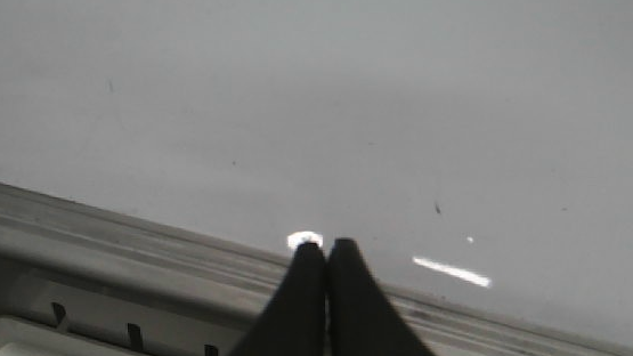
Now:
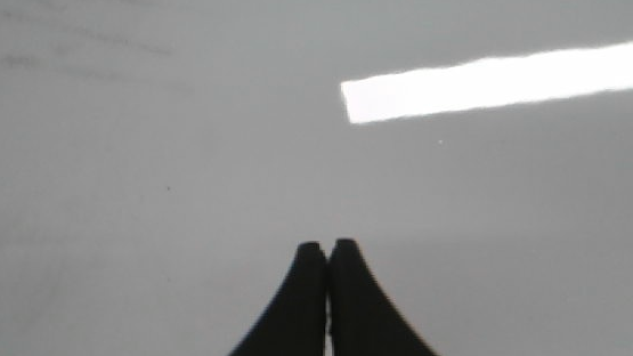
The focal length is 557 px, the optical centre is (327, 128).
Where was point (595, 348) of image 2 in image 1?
[563, 144]
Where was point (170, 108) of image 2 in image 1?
out of view
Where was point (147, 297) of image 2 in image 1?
out of view
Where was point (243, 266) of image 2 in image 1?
out of view
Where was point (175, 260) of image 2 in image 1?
out of view
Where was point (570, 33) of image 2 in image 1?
out of view
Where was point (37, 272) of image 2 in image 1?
out of view
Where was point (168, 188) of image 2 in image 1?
out of view
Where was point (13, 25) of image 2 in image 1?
out of view
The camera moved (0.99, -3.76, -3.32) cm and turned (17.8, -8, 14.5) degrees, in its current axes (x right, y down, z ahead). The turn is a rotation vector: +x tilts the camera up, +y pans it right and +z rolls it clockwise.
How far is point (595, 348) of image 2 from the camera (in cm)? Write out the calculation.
Same point in image 1: (563, 144)
Lens distortion: small
Corrected for the turn = (563, 144) rotated by (-17.8, 8, -14.5) degrees = (693, 251)
Parallax in x = 693 − 595 = 98 px
Pixels from centre = 693 − 327 = 366 px
Depth = (focal length × move right − pixels from centre × move ahead) / parallax = (557 × 0.99 − 366 × (-3.32)) / 98 = (551.43 − (-1215.12)) / 98 = 1766.55 / 98 = 18.0 cm
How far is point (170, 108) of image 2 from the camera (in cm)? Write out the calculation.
Same point in image 1: out of view, so can't triangulate
Depth ≈ 25.7 cm
